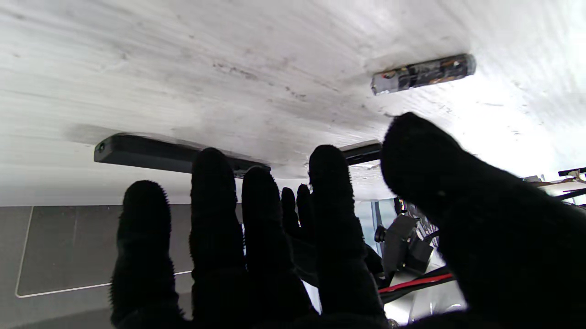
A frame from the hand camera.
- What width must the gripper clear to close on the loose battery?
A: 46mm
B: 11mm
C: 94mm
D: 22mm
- B
